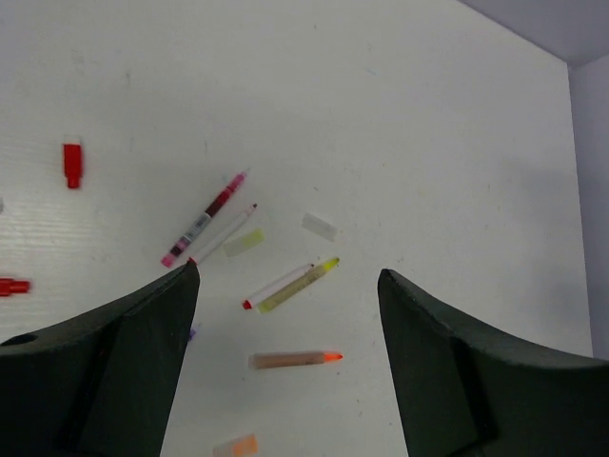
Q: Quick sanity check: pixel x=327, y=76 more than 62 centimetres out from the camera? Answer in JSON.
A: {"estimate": false}
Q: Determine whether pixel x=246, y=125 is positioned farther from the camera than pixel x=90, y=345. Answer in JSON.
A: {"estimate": true}
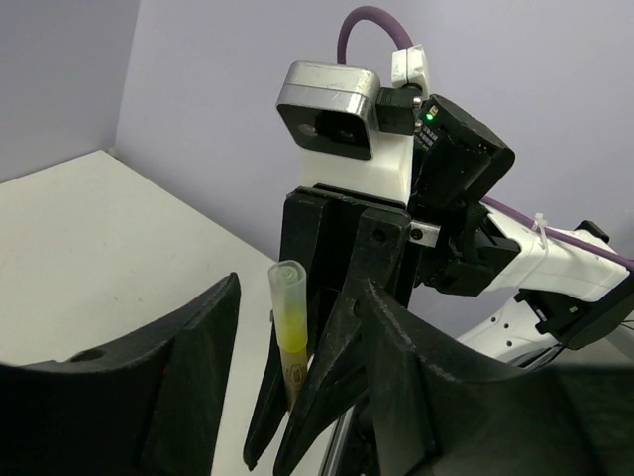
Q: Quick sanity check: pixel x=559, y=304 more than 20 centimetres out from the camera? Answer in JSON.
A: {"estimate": true}
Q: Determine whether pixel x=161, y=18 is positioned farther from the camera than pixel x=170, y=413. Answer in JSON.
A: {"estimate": true}
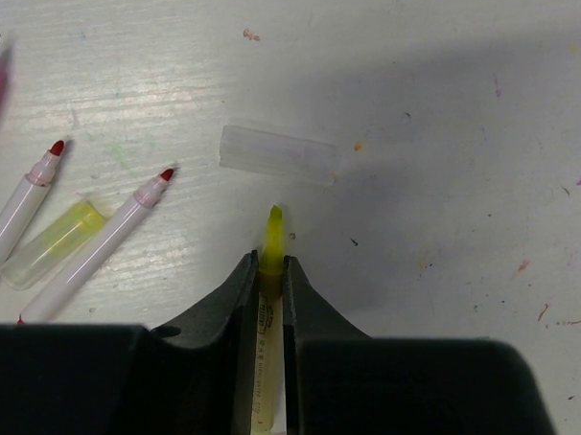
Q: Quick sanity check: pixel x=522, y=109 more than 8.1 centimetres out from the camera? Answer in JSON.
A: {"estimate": true}
